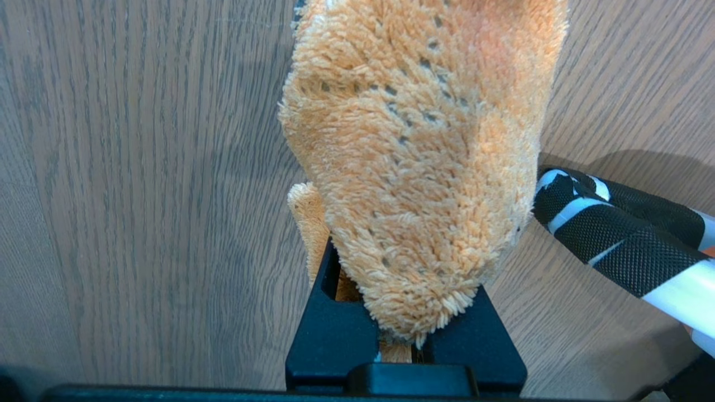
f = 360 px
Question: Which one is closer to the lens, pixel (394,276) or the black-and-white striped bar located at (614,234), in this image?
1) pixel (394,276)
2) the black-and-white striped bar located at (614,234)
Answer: 1)

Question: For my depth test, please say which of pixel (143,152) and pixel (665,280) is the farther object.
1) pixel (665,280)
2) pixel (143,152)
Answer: 2)

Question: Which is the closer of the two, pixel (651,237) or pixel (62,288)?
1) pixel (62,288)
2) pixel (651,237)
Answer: 2)

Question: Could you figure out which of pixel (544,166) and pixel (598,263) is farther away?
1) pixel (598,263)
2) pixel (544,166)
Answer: 2)

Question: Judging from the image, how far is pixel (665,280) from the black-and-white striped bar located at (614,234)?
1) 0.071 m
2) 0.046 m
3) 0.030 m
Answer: 3)

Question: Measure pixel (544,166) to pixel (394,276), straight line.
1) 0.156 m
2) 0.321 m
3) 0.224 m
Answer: 3)

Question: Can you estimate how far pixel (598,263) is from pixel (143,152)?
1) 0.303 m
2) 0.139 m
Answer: 1)

